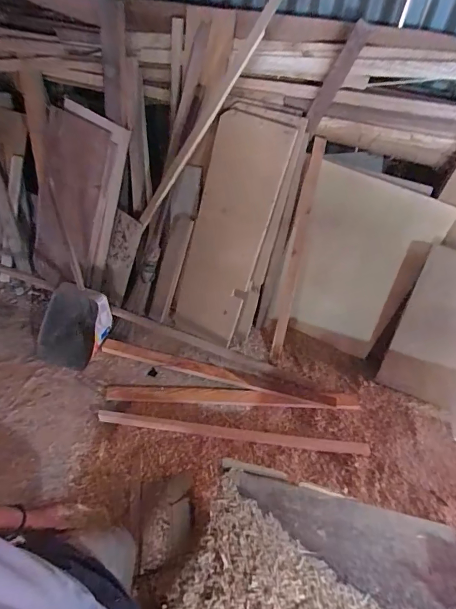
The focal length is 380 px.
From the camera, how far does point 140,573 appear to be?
1214 millimetres

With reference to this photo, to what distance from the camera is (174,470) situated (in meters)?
1.465

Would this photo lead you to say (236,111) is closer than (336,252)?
Yes

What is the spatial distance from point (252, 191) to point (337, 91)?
1.642 feet

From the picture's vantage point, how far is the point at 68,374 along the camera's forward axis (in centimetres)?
170.6

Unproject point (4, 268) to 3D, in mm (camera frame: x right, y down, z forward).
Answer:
(-1130, -182, 1915)

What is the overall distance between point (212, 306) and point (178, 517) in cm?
83.8

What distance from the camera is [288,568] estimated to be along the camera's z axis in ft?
2.741

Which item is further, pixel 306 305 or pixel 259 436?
pixel 306 305

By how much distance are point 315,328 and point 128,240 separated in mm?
1024

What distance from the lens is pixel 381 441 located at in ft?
5.218

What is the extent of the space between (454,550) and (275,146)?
4.344ft

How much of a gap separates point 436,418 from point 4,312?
211.1 centimetres

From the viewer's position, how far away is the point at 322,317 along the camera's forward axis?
6.324 feet

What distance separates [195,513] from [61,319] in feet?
3.593

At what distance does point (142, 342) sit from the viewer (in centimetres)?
178.1

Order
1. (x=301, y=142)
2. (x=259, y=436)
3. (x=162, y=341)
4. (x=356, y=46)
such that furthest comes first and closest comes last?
(x=162, y=341) > (x=259, y=436) > (x=301, y=142) > (x=356, y=46)

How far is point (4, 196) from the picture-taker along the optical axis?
2.017 meters

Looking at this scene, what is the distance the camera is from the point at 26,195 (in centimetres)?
202.4

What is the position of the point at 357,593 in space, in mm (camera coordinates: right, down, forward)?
(263, 584, 785)

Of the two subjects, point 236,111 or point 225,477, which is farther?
point 236,111

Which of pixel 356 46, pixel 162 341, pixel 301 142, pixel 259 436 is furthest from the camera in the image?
pixel 162 341

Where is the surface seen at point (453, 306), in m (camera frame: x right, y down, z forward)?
(0.843, 0.008, 1.432)
